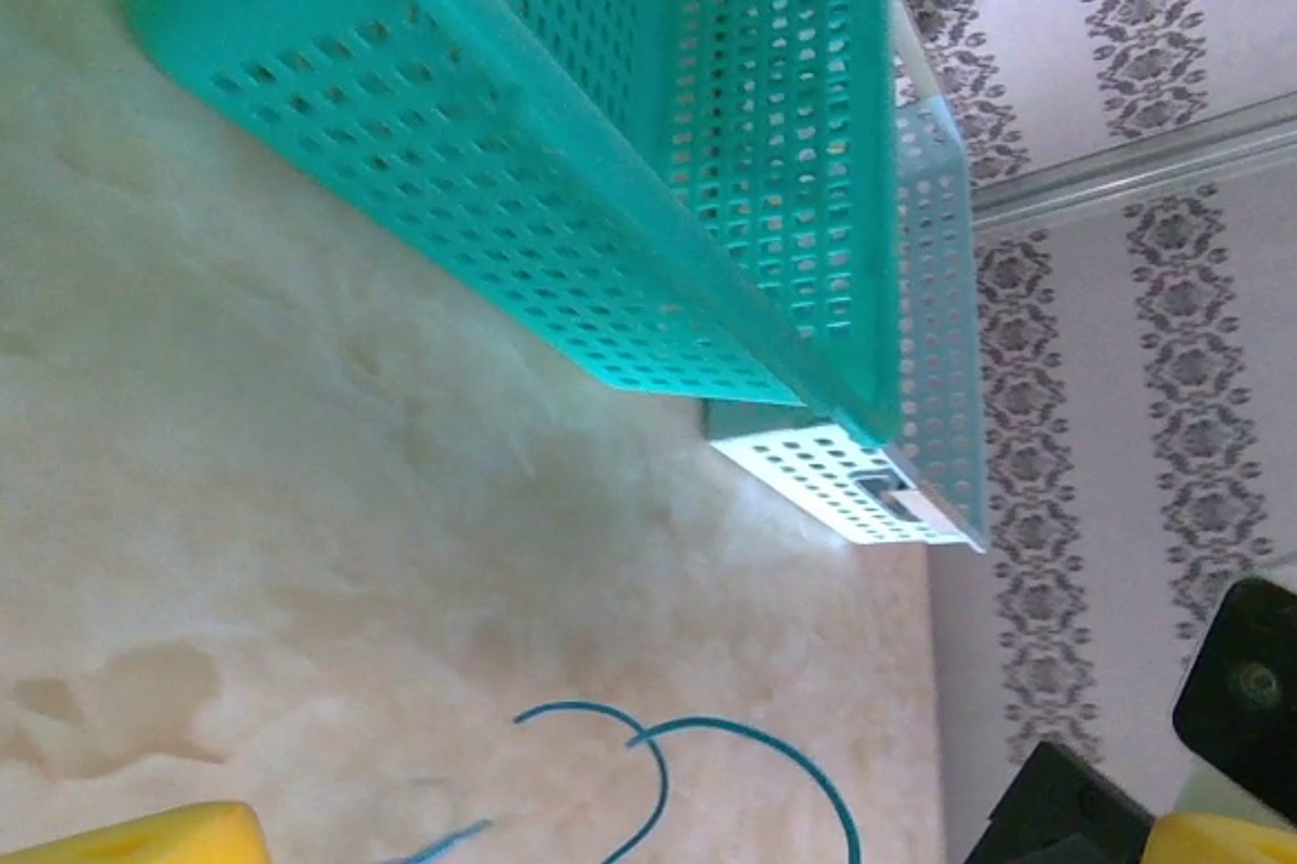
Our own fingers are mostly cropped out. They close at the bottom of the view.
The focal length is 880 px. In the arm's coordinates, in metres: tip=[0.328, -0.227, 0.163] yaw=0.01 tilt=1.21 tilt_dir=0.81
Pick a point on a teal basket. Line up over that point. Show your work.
Teal basket: pixel (574, 114)
Going straight down, the gripper lands at: (6, 817)
Error right in the image ≈ 0.017 m
Error up in the image ≈ 0.126 m
Image right, in the arm's axes = (cos(yaw), sin(yaw)) = (cos(0.01), sin(0.01)) = (1.000, 0.010)
Image up, in the arm's axes = (-sin(yaw), cos(yaw)) = (-0.010, 1.000)
Move = error right * image right + error up * image up = 0.017 * (1.000, 0.010) + 0.126 * (-0.010, 1.000) = (0.016, 0.126) m
New position = tip + move = (0.328, -0.227) + (0.016, 0.126) = (0.344, -0.101) m
Distance to move = sqrt(0.016^2 + 0.126^2) = 0.127 m
Lined up to begin with (within 0.02 m)? 0.127 >= 0.02, so no
